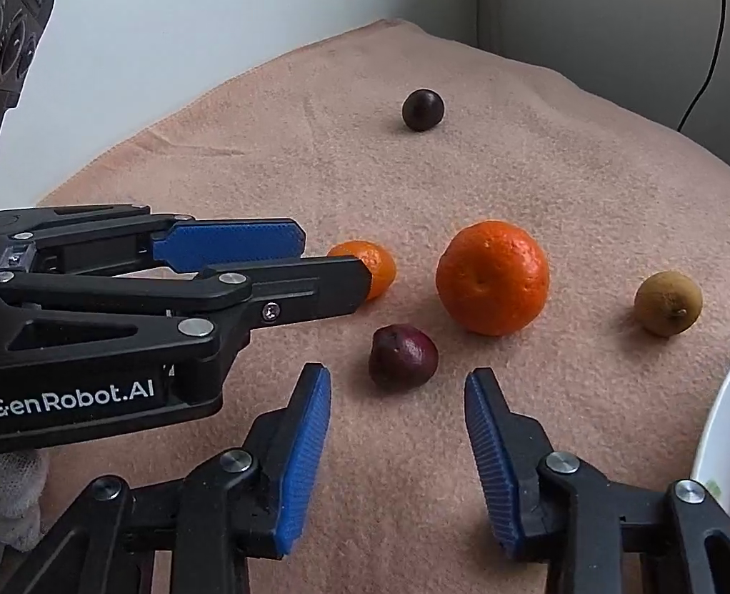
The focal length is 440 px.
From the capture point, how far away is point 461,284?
14.7 cm

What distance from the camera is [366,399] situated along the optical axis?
15.2cm

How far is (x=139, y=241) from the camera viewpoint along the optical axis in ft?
0.468

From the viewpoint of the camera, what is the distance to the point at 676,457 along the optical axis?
0.118m

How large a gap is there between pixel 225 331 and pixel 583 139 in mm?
219

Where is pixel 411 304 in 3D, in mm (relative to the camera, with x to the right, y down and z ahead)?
(19, 3, 175)

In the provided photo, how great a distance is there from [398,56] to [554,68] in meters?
0.205

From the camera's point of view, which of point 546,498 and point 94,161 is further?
point 94,161

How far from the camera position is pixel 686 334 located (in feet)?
0.466

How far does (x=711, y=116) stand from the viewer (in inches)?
10.75

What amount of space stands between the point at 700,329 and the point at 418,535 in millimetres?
136

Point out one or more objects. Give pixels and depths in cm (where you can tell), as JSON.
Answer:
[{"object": "dark red plum", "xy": [403, 356], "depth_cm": 14.5}, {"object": "small orange", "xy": [380, 266]}, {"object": "big mandarin", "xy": [492, 277], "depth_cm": 14.1}, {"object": "brown kiwi-like fruit", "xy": [667, 302], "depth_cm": 13.3}]

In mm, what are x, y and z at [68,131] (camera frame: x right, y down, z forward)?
(-204, -107, 233)

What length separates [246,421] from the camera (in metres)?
0.151

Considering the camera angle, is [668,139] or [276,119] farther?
[276,119]

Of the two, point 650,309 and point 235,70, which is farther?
point 235,70

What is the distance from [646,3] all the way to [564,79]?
0.144 meters

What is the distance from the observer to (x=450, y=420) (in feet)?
0.472
